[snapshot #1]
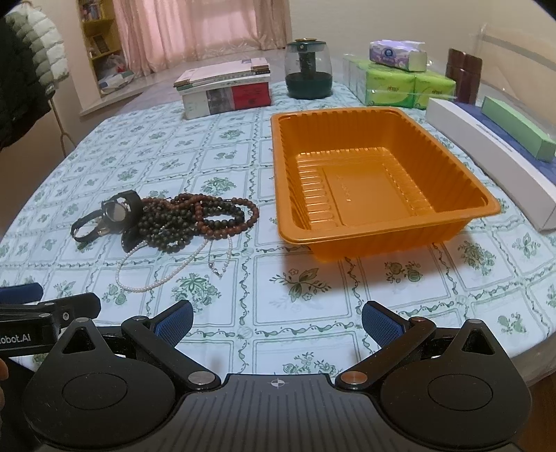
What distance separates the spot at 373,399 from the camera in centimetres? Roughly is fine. 5 cm
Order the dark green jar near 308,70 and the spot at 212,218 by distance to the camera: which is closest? the spot at 212,218
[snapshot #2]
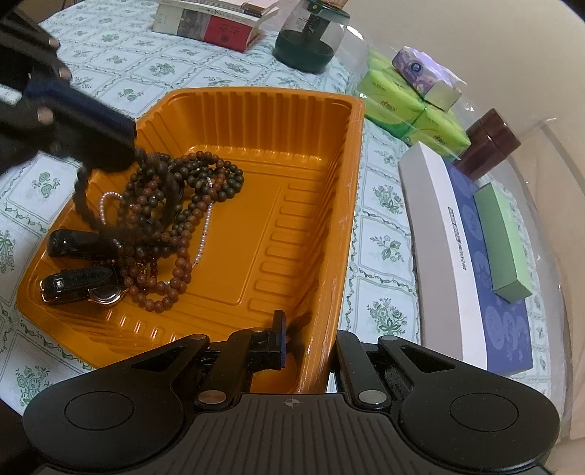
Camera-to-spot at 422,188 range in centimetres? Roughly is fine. 35 cm
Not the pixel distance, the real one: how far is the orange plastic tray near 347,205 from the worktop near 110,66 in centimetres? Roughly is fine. 44 cm
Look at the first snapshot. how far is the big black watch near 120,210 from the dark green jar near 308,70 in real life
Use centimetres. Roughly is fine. 53 cm
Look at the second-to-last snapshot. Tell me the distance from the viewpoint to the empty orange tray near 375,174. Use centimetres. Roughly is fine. 33 cm
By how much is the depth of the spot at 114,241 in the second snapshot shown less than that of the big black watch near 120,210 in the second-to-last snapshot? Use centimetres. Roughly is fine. 13 cm
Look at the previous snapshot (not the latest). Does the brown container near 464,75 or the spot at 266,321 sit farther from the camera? the brown container near 464,75
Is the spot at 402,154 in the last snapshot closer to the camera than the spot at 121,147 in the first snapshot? yes
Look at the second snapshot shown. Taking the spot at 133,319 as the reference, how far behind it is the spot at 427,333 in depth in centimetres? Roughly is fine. 10 cm
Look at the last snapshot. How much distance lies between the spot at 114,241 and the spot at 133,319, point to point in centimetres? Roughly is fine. 6 cm
